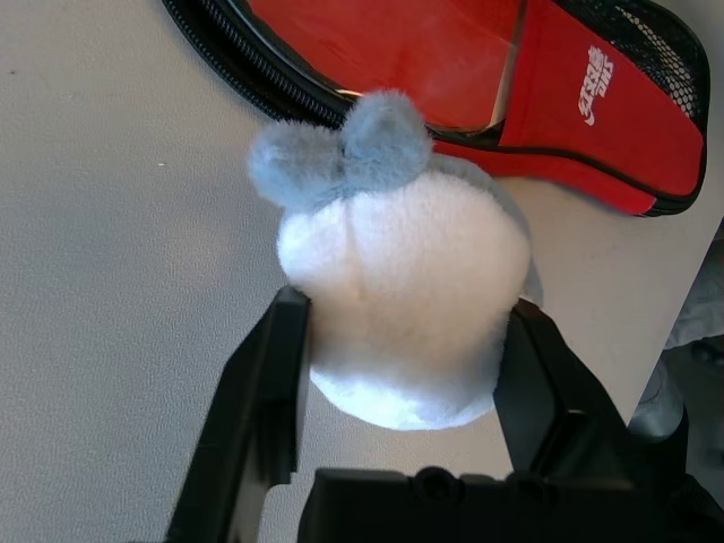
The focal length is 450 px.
How far from the camera would you say the spot at 575,132 is (centimetres)? Return JSON. -> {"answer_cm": 19.9}
Guess how far the spot at 120,520 is from the lens. (in centimetres) Return JSON. -> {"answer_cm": 12.6}
Find the depth of the spot at 352,212. (in centimetres) Return JSON. -> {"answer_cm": 10.4}
